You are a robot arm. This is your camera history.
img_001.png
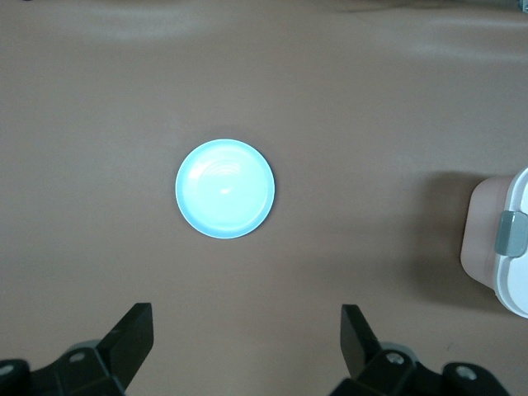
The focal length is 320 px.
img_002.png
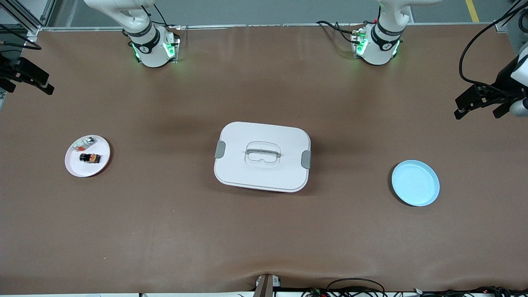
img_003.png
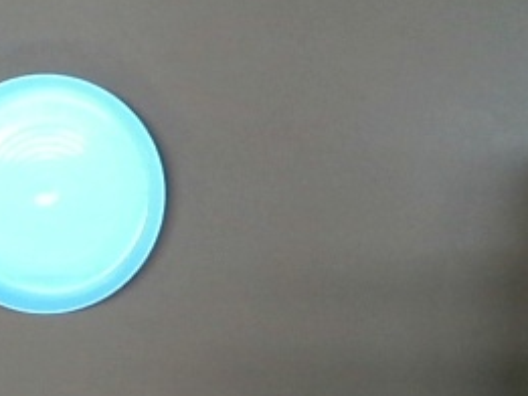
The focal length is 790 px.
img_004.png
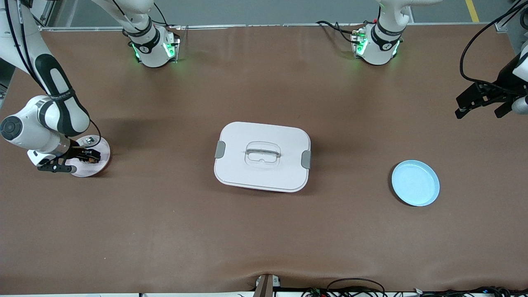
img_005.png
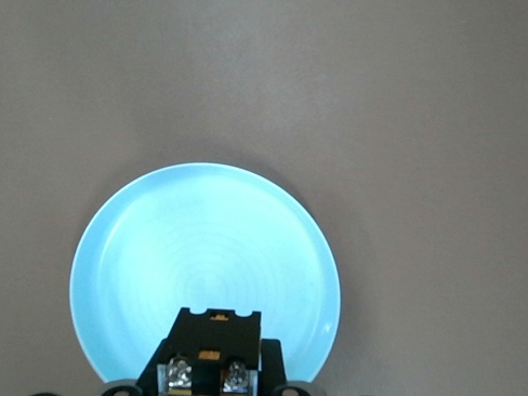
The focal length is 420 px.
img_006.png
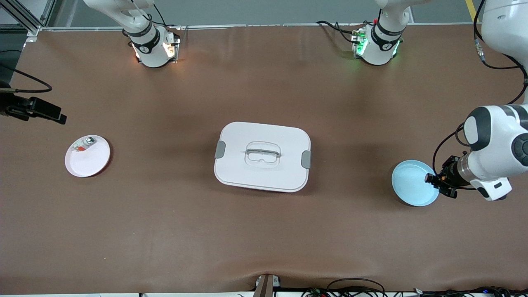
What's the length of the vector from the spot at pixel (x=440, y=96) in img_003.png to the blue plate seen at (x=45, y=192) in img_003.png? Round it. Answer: ~32 cm.
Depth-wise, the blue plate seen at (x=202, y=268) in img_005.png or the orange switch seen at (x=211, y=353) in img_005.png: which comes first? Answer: The orange switch.
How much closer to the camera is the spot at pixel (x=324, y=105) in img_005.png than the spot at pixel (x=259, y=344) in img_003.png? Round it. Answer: 34 cm.
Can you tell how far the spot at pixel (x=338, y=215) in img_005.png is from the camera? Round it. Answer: ~30 cm.
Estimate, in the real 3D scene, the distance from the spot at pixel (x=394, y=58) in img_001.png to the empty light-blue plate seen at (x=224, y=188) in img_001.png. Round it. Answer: ~40 cm.
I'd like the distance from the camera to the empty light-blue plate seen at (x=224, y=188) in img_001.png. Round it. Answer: ~61 cm.
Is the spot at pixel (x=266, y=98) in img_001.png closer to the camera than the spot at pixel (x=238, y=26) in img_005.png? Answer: No.
